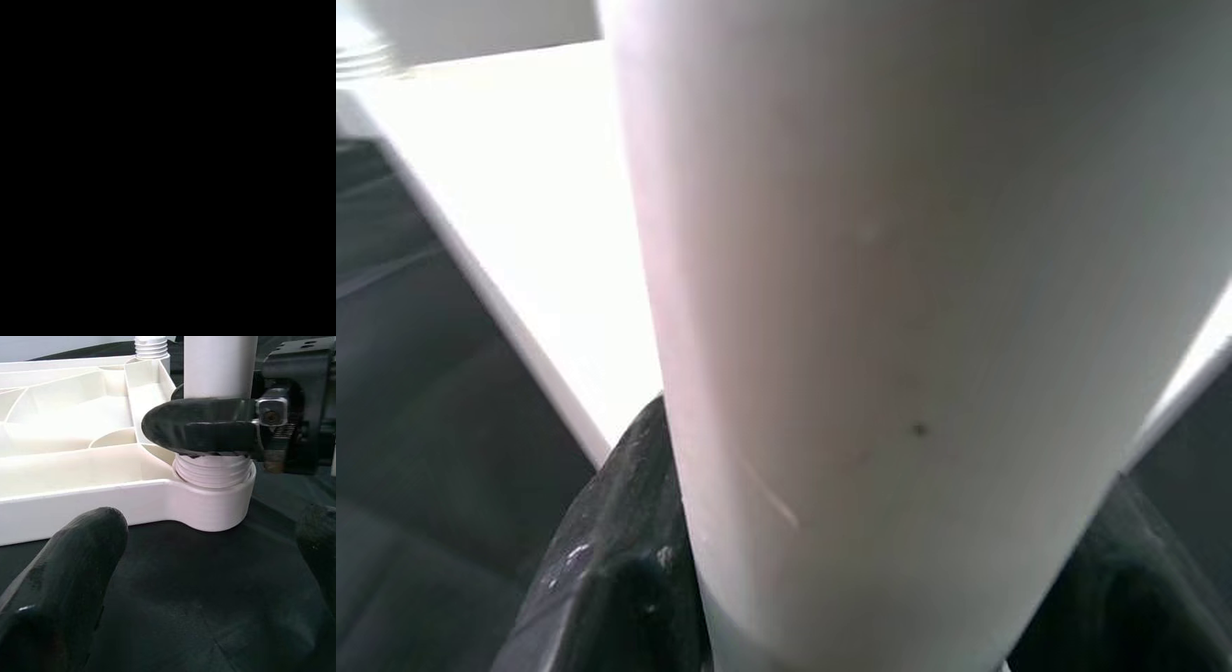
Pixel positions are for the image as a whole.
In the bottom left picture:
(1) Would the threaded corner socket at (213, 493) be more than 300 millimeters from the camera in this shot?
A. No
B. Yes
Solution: A
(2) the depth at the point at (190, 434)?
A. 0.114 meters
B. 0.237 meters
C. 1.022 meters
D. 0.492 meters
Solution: A
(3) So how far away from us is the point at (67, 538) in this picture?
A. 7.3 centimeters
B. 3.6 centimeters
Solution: A
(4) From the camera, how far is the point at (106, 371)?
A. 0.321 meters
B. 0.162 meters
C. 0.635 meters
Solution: A
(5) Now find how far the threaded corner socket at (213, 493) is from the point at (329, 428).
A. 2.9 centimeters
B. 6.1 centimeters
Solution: B
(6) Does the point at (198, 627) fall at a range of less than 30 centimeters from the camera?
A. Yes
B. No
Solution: A
